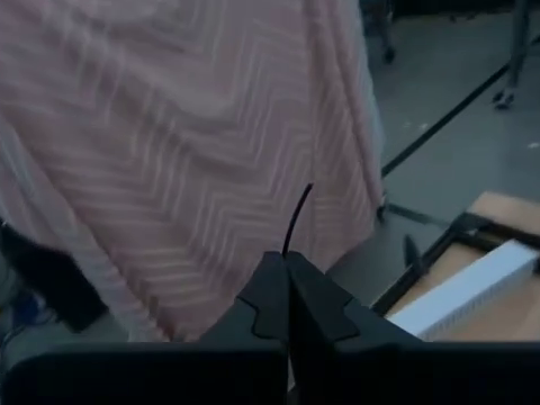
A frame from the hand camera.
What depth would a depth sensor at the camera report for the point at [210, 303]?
approx. 1191 mm
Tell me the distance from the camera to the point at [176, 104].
approx. 937 mm
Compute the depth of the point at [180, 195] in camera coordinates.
approx. 1034 mm
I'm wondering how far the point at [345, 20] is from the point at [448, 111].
approx. 1861 mm
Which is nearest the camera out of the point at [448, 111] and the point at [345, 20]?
the point at [345, 20]
